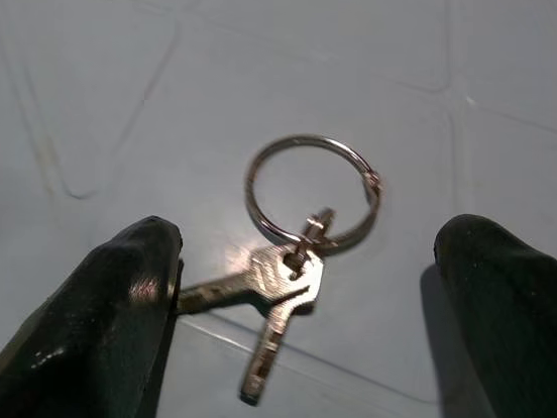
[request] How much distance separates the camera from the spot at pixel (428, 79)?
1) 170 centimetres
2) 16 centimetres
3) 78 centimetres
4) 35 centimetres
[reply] 2) 16 centimetres
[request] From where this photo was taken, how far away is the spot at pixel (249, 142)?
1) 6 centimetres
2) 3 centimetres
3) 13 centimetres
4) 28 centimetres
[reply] 3) 13 centimetres
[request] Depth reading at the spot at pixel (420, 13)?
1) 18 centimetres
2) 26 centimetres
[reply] 1) 18 centimetres
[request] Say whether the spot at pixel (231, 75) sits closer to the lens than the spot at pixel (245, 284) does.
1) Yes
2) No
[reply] 2) No
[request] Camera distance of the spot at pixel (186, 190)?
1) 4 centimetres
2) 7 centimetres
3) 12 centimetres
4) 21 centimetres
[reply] 3) 12 centimetres
